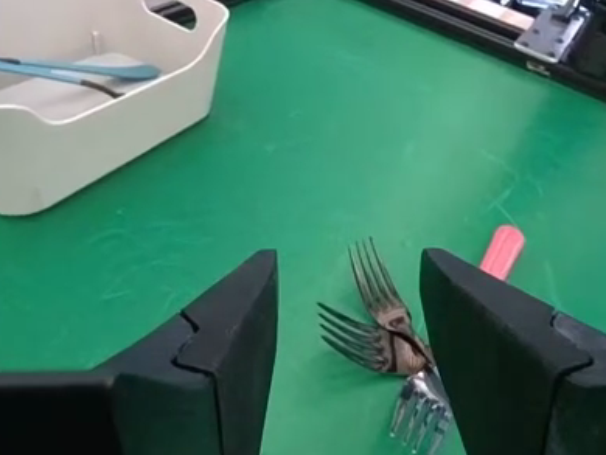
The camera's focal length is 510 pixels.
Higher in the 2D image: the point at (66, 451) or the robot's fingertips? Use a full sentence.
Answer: In the 2D image, the robot's fingertips appear higher than the point at (66, 451).
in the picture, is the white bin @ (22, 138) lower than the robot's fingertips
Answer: No.
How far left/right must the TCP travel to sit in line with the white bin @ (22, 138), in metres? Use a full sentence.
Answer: Taken left-right from the claw, the white bin @ (22, 138) is located 0.16 metres to the left.
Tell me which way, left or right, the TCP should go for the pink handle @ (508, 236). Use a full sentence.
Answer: With respect to the fingers, the pink handle @ (508, 236) is located on the right.
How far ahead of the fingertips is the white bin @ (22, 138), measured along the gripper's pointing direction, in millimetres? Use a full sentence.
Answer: The forward offset of the white bin @ (22, 138) from the gripper's fingertips along the gripper's axis is 151 millimetres.
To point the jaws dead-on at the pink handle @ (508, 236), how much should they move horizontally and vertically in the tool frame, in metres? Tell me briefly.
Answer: Shift 0.13 metres to the right and 0.09 metres down.
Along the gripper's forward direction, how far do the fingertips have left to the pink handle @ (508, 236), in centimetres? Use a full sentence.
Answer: Measured along the approach axis, the fingertips are short of the pink handle @ (508, 236) by 21 centimetres.
